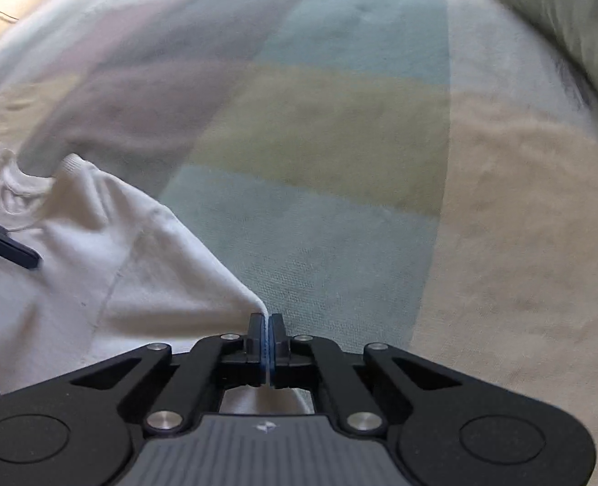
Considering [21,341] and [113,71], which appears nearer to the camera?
[21,341]

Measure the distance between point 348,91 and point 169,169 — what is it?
0.15 meters

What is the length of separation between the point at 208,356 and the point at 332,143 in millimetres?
176

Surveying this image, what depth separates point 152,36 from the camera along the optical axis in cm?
35.5

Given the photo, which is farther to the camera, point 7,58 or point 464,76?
point 7,58

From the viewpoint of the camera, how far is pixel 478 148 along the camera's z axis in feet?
0.68

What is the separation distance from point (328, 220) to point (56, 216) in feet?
0.65

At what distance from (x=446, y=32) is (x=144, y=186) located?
334mm

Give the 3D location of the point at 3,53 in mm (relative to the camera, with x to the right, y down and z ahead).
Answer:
(-842, -564, 583)

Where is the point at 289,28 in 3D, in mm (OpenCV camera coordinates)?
(-5, -227, 310)

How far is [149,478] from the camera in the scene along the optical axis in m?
0.04

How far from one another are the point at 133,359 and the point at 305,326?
0.10 meters

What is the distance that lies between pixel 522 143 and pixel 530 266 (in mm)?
101

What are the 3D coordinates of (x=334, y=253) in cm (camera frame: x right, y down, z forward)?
(1.9, 0.6, 18.4)

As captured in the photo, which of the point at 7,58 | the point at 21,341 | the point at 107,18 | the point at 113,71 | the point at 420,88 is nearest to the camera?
the point at 21,341

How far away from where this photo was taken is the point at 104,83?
309 mm

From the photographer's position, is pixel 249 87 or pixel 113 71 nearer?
pixel 249 87

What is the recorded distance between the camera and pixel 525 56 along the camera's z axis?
0.854 feet

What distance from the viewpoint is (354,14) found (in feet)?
1.04

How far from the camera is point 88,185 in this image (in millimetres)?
209

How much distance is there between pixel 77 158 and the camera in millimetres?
228

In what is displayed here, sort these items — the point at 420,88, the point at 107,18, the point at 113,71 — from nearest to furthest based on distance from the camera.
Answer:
1. the point at 420,88
2. the point at 113,71
3. the point at 107,18

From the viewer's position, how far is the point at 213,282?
15.9cm
